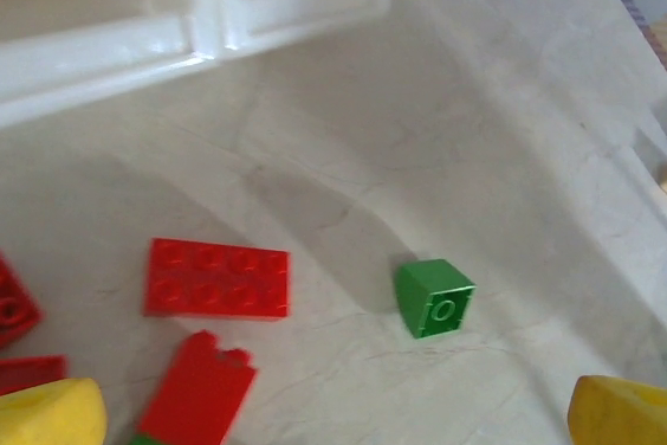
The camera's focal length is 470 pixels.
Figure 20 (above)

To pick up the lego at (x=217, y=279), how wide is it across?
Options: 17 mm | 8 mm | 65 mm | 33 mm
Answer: 33 mm
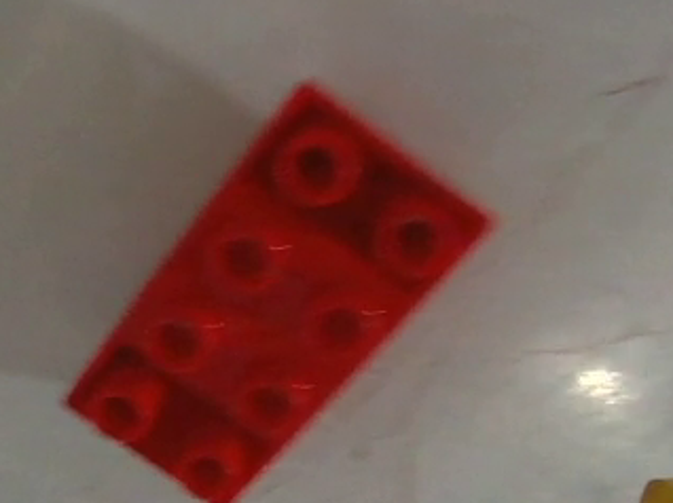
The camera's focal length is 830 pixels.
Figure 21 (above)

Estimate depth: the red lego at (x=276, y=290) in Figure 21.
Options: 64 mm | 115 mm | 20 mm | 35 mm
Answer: 115 mm
